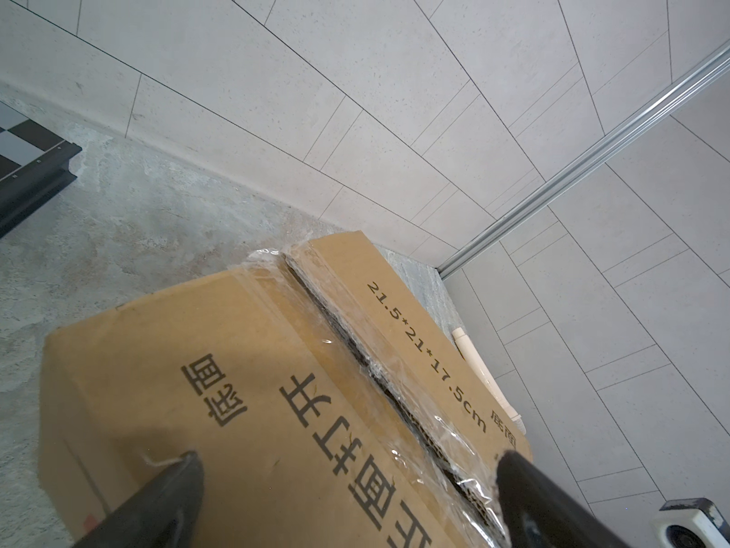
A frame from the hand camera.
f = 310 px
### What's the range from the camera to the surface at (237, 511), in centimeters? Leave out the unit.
9.4

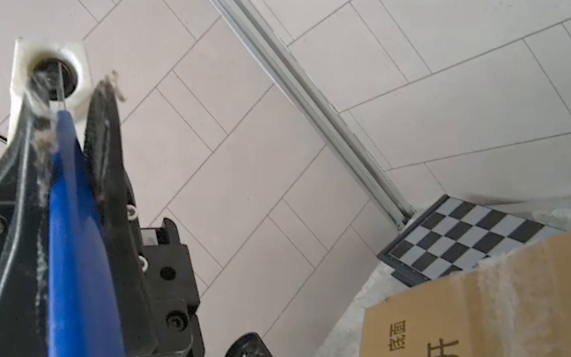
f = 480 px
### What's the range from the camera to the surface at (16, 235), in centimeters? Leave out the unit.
11.7

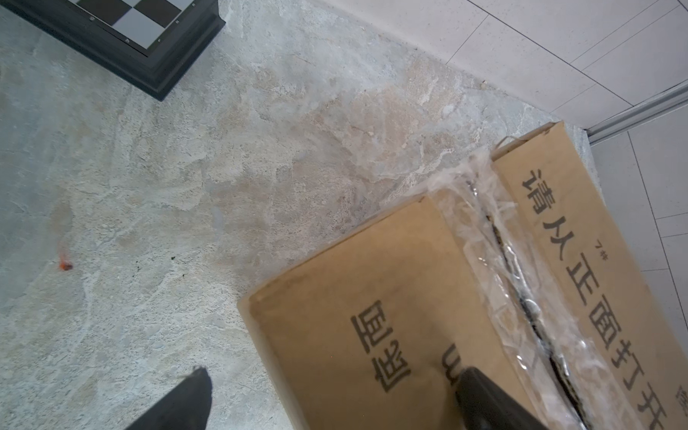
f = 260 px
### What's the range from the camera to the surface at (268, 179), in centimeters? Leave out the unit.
27.4

